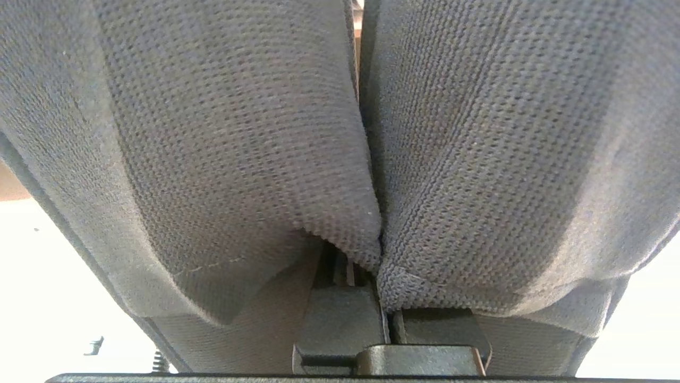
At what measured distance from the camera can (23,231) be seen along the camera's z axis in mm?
923

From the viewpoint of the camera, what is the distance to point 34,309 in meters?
0.78

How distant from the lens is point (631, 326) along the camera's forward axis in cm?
69.6

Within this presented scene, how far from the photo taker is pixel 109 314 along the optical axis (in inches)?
29.70

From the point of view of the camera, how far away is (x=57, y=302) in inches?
30.88

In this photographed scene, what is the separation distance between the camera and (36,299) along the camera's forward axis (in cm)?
79.4

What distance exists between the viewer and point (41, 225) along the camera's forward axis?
92.8 centimetres
